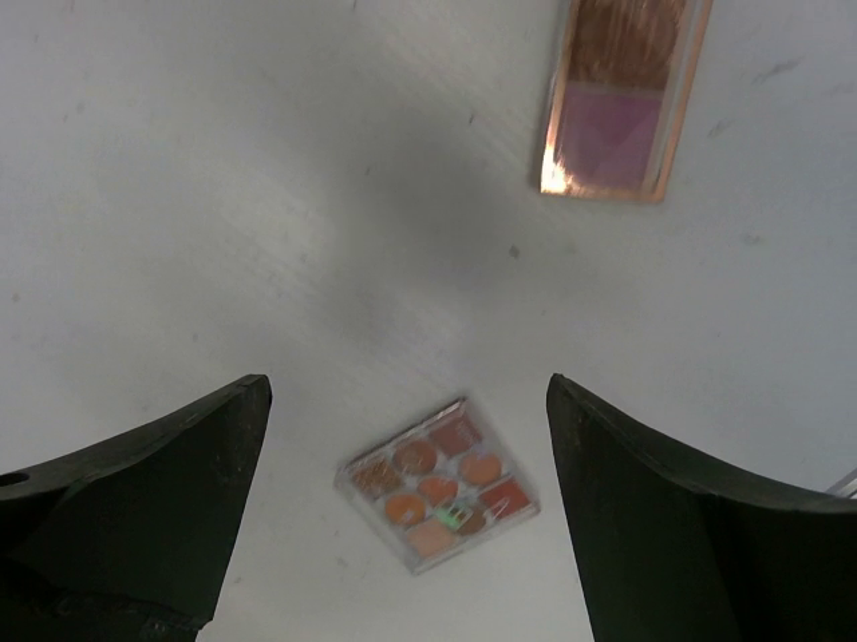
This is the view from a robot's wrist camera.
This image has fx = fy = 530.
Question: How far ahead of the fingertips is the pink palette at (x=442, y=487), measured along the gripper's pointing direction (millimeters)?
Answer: 12 millimeters

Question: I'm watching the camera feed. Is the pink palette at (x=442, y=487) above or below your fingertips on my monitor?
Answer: below

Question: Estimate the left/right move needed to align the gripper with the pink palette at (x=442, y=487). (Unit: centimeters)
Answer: right by 1.2 centimeters

